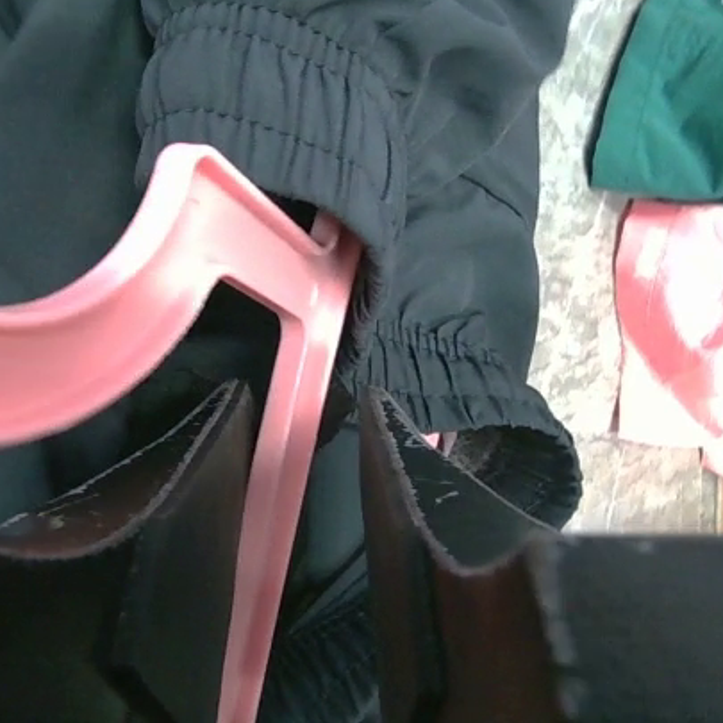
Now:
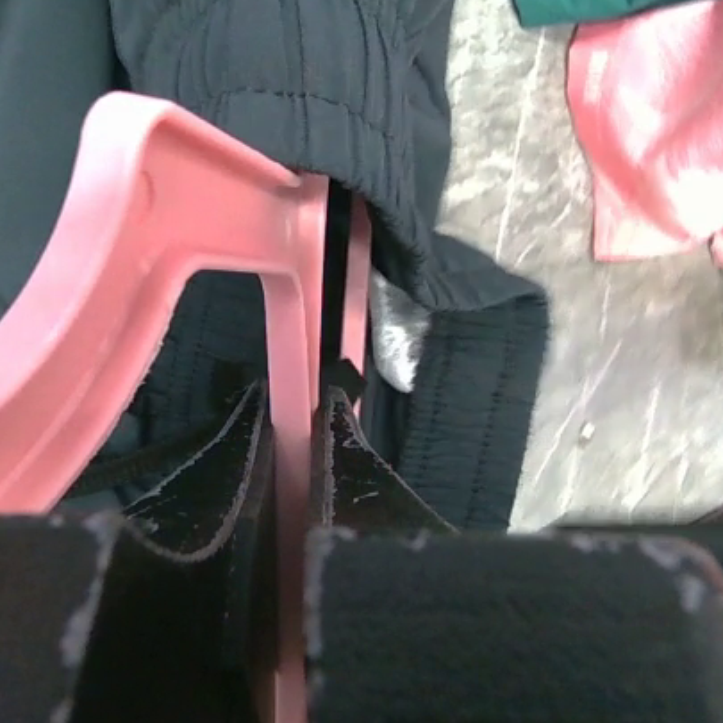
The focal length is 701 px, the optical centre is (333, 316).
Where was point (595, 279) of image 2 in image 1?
[611, 458]
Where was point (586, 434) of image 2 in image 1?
hidden
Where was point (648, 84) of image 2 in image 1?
[708, 273]
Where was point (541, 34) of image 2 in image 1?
[602, 199]
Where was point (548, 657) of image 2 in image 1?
on the gripper
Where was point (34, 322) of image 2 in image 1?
moved
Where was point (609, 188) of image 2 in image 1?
[642, 366]
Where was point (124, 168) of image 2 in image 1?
moved
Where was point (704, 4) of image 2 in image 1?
out of view
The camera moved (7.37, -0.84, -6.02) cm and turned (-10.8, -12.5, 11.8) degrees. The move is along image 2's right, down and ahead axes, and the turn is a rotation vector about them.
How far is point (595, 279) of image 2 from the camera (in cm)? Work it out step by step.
Match in image 1: (611, 458)
Lens distortion: small
Without the rotation = (611, 458) rotated by (10.8, 12.5, -11.8) degrees = (815, 251)
Parallax in x = 815 - 595 = 220 px
Pixels from centre = 815 - 333 = 482 px
Depth = (focal length · move right - pixels from centre · move ahead) / parallax = (701 · 7.37 - 482 · (-6.02)) / 220 = (5166.37 - (-2901.64)) / 220 = 8068.01 / 220 = 36.7 cm
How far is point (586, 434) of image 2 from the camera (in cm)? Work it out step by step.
Match in image 1: hidden, so can't triangulate
Estimated depth ≈ 37.0 cm
